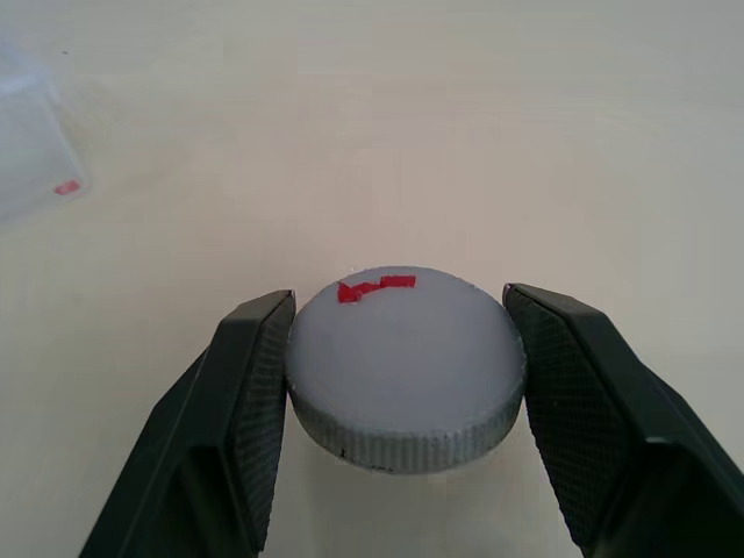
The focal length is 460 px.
[INFO] the lid at (403,363) physical width: 4cm
